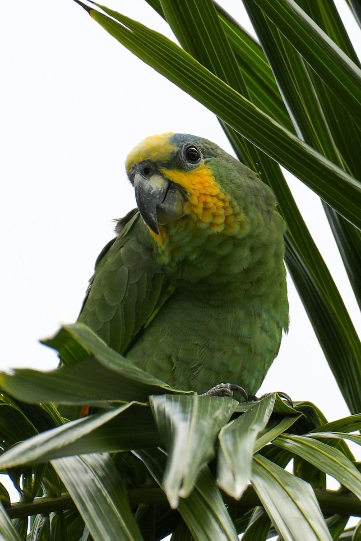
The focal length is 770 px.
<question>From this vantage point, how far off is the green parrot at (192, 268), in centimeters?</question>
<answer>Approximately 55.7 cm.</answer>
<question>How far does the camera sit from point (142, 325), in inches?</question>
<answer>Approximately 22.6 in.</answer>
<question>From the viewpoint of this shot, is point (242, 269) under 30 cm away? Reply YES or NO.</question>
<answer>NO.</answer>
